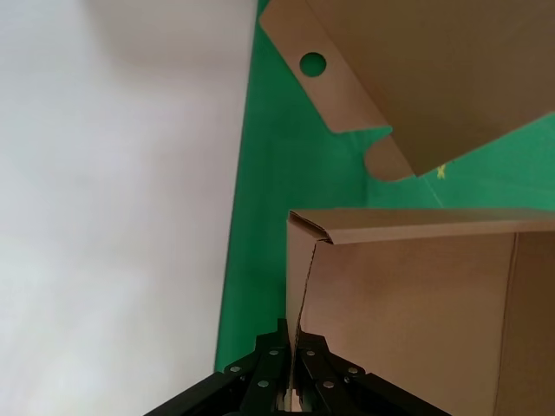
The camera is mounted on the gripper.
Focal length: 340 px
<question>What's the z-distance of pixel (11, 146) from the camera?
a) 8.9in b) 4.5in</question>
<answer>a</answer>
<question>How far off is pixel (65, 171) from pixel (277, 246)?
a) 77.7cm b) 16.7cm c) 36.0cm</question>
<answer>b</answer>
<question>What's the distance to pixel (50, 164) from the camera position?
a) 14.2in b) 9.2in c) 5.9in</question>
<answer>b</answer>
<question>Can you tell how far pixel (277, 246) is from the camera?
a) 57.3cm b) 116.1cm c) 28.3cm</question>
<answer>c</answer>
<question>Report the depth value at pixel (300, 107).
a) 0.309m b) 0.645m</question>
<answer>a</answer>
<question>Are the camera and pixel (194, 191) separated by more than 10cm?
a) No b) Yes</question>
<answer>b</answer>
